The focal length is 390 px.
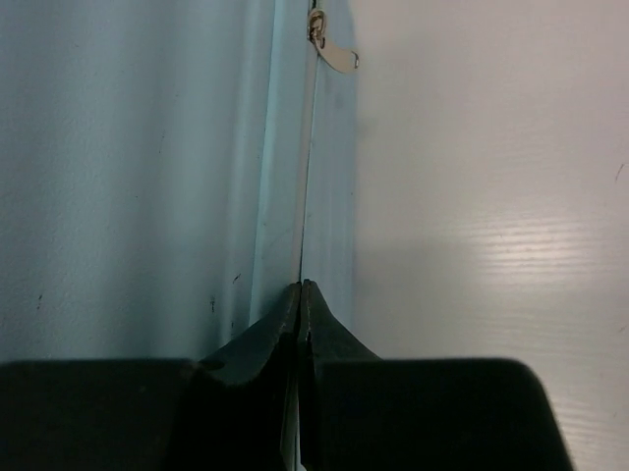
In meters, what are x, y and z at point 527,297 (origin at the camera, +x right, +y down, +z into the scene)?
(0.130, 0.040, 0.236)

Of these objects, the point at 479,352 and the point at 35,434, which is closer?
the point at 35,434

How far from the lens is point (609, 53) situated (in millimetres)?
238

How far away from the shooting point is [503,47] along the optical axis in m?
0.261

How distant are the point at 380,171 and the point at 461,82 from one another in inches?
3.18

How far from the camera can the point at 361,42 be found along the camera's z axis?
0.957 feet

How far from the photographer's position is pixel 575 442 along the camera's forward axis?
219 mm

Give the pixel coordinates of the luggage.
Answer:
[128, 177]

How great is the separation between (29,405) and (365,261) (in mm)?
252

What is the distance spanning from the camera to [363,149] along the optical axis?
0.933 feet

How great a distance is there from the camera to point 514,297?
9.39 inches

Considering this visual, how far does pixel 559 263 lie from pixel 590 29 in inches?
5.85

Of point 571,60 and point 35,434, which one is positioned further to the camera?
point 571,60

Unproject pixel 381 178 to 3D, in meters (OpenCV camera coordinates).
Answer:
(0.048, -0.039, 0.278)

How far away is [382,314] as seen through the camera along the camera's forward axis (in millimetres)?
267

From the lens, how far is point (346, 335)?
9.1 cm

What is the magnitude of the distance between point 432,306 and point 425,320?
0.010 m
